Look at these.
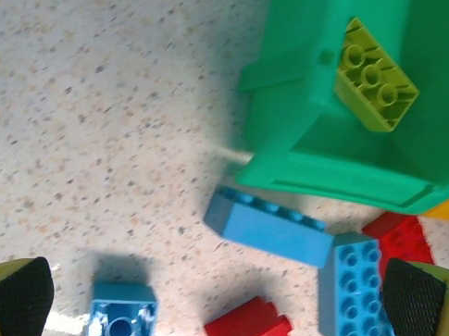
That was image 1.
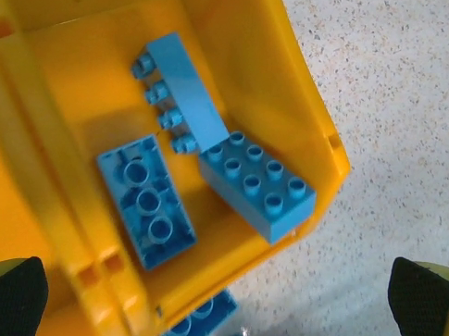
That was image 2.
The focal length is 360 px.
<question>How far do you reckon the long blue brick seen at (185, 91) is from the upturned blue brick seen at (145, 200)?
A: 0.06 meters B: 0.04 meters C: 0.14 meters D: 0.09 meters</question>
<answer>A: 0.06 meters</answer>
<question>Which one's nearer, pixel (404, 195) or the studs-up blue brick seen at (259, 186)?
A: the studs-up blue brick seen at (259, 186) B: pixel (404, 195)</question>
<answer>A: the studs-up blue brick seen at (259, 186)</answer>
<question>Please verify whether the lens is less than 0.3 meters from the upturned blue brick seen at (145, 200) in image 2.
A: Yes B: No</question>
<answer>A: Yes</answer>
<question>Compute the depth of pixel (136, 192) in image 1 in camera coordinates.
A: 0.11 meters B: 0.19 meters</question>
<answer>B: 0.19 meters</answer>
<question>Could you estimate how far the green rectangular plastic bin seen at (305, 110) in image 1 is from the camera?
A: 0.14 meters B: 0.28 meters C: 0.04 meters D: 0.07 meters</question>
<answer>A: 0.14 meters</answer>
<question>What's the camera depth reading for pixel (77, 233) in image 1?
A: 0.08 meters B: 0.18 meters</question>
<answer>B: 0.18 meters</answer>
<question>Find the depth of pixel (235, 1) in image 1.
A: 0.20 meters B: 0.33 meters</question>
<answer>A: 0.20 meters</answer>
